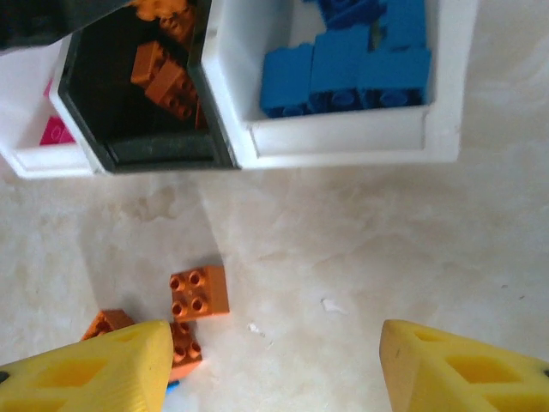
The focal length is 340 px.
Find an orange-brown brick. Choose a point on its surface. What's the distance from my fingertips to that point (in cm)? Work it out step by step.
Where the fingertips would meet: at (276, 337), depth ≈ 9.3 cm
Orange-brown brick: at (199, 289), depth ≈ 21.4 cm
Ahead = object depth - fingertip depth = 21.4 - 9.3 = 12.1 cm
Right of the fingertips ≈ -4.8 cm
Down from the fingertips ≈ 1.5 cm
Distance = √(ahead² + right² + down²) = √(12.1² + (-4.8)² + 1.5²) = 13.1 cm
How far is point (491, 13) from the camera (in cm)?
19.4
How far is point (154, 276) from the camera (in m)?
0.258
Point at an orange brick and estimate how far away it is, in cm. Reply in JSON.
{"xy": [187, 352], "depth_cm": 21.7}
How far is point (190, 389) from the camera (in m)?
0.224
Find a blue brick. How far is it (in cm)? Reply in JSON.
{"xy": [286, 66], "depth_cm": 20.4}
